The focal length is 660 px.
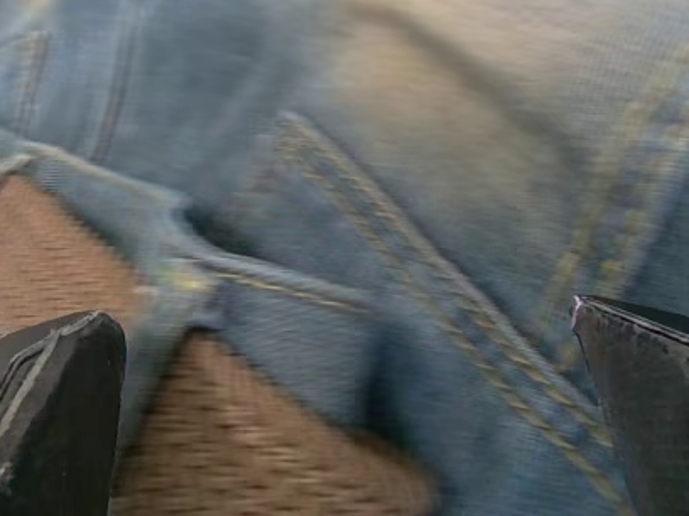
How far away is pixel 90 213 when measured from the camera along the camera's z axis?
0.537 feet

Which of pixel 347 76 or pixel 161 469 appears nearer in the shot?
pixel 161 469

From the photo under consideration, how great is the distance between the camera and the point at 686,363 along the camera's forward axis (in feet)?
0.25

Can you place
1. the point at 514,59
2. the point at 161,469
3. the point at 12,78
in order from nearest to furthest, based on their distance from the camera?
the point at 161,469 → the point at 514,59 → the point at 12,78

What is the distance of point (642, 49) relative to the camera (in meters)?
0.12

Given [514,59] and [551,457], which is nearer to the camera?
[551,457]

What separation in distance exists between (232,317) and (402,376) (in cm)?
3.3

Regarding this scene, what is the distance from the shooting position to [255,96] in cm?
17.6

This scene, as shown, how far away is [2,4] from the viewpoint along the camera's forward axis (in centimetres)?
28.8

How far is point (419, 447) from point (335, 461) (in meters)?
0.02

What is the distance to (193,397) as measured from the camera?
0.11 metres

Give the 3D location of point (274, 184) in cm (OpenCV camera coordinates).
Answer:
(-1.7, -1.8, 16.2)

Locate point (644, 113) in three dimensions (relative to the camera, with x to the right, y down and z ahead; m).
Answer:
(0.049, -0.024, 0.112)

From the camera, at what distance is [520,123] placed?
0.13 metres

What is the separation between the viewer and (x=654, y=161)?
10.9 cm

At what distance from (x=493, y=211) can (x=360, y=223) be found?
29 millimetres

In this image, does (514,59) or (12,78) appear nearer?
(514,59)

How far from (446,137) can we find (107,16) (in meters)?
0.16

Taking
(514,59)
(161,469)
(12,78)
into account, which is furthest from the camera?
(12,78)

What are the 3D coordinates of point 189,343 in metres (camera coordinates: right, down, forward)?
(-0.026, 0.015, 0.111)

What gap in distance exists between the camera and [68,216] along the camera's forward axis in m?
0.17
